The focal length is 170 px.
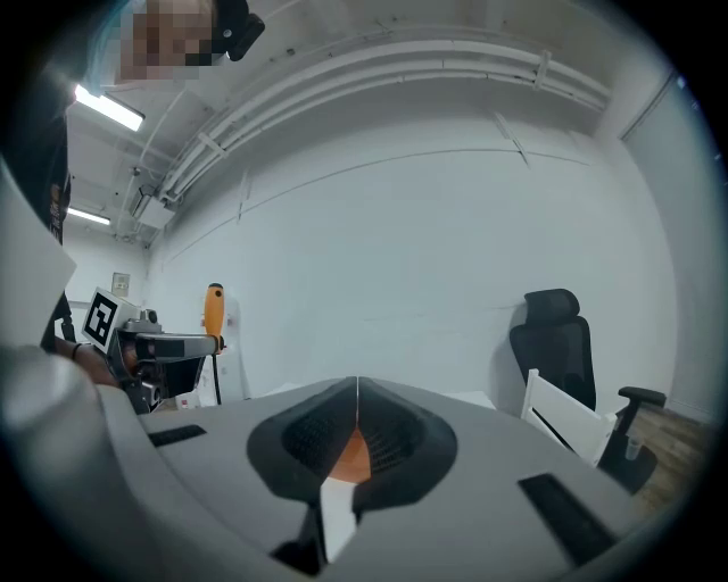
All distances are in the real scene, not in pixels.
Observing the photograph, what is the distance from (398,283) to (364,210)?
514 mm

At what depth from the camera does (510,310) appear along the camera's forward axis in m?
0.761

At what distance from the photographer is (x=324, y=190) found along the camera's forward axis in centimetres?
114.0

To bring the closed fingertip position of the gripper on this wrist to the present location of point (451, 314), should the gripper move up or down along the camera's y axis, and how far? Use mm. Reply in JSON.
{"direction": "down", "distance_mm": 78}

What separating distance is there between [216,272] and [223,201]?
889 millimetres

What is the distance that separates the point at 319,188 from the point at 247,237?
0.779 meters

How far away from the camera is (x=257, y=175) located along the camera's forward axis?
4.680 ft

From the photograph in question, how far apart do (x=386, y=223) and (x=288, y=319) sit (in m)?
0.895

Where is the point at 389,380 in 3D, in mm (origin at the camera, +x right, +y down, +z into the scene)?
(142, 507, 889)

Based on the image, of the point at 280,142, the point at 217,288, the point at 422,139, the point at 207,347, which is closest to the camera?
the point at 207,347

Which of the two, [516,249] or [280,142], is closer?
[516,249]

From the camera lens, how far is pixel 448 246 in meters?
0.882

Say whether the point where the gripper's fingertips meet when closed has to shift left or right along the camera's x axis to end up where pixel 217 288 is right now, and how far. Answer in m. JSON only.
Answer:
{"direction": "left", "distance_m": 0.191}

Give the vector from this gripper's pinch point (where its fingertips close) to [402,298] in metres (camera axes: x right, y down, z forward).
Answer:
(0.214, -0.005, 0.816)

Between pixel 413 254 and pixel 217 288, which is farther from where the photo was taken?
pixel 413 254

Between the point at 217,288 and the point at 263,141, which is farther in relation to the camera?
the point at 263,141

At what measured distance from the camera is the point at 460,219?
876mm

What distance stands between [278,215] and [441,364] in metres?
1.549

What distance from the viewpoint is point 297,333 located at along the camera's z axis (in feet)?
3.528

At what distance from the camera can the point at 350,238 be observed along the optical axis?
1.038m

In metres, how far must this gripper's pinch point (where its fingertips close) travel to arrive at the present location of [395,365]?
0.884

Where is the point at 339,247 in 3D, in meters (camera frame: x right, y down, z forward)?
(-0.154, -0.267, 1.052)

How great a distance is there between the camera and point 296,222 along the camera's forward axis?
117.4 cm

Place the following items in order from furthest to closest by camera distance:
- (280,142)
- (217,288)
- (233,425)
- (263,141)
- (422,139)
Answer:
(263,141), (280,142), (422,139), (217,288), (233,425)

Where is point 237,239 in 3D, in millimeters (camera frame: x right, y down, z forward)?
(-1197, -476, 1371)

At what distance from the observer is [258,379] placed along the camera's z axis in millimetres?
1145

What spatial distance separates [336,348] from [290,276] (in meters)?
0.576
